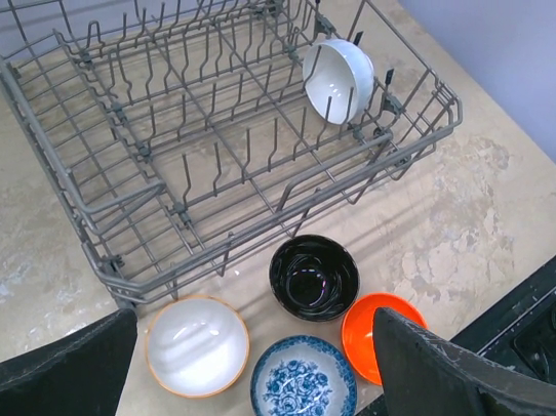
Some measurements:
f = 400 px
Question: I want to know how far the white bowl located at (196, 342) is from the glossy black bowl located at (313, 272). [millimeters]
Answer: 175

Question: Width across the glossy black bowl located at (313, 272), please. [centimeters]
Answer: 11.0

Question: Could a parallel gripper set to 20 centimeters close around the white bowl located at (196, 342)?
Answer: Yes

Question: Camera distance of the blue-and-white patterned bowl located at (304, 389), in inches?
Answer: 18.7

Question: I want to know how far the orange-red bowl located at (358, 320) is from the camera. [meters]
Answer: 0.496

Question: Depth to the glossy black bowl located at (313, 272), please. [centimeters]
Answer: 53.0

